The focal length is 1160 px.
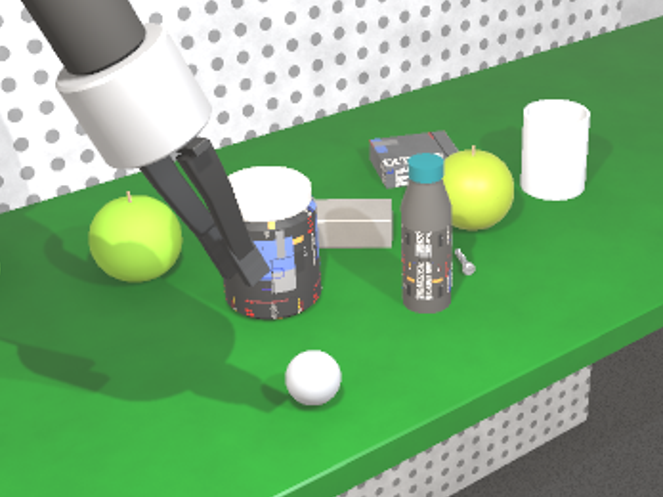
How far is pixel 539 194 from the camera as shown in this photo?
1186 mm

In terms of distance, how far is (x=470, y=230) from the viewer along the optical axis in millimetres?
1138

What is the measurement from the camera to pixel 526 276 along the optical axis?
106.0 cm

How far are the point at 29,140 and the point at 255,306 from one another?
18.58 inches

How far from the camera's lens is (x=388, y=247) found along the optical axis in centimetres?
111.6

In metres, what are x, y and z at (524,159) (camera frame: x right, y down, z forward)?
(0.199, -0.092, 1.188)

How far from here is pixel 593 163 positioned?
1252mm

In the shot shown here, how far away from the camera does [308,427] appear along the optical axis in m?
0.891

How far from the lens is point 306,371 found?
35.00 inches

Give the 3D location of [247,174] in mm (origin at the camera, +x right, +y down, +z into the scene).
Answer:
(-70, -63, 1013)

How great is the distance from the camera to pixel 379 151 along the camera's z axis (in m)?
1.239

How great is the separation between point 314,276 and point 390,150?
27.1 centimetres

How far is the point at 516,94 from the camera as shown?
1.422 meters

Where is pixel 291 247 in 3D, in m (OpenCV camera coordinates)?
(-0.032, -0.001, 0.983)
